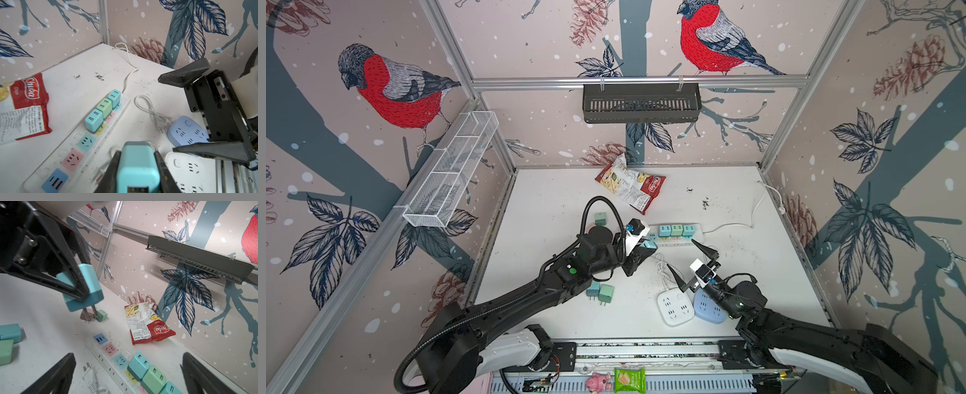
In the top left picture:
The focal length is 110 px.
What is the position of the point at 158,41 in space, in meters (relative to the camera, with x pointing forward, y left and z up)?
(0.597, -0.171, 0.289)

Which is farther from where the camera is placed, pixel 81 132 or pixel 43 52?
pixel 43 52

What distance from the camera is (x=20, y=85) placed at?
12.66 inches

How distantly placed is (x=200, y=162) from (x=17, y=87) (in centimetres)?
50.8

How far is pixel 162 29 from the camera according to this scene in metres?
0.549

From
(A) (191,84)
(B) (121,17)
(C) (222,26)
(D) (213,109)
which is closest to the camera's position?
(D) (213,109)

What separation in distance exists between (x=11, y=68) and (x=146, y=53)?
63.0 centimetres

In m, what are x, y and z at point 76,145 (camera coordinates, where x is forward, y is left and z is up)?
(0.275, 0.126, -0.111)

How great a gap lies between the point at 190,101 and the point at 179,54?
46.9 centimetres

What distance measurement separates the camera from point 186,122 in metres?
0.327

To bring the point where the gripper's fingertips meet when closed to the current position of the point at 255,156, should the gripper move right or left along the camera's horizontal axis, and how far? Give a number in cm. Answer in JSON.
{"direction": "right", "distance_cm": 13.9}

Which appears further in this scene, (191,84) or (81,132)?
(81,132)

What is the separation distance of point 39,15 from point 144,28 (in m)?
0.471

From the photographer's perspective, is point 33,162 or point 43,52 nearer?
point 33,162

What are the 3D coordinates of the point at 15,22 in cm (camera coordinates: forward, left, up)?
(41.1, 40.3, 24.7)

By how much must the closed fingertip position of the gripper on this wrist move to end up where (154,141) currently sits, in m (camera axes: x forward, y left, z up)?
(0.225, -0.070, -0.074)

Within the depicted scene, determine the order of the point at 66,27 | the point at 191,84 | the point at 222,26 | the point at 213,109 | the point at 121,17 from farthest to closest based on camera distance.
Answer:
the point at 121,17
the point at 66,27
the point at 222,26
the point at 191,84
the point at 213,109

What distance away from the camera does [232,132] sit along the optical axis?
5.32 inches

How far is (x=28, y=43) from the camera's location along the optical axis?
1.527 ft

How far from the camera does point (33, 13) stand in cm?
44.1

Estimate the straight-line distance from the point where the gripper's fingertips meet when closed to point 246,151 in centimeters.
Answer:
13.1

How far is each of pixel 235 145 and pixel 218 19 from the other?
0.517 m

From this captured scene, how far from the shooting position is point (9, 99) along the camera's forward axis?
1.003ft

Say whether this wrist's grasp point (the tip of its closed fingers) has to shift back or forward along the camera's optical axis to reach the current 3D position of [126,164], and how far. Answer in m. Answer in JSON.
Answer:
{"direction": "back", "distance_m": 0.027}

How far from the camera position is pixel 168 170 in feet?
0.229

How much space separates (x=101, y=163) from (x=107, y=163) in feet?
0.046

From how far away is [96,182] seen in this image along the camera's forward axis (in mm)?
254
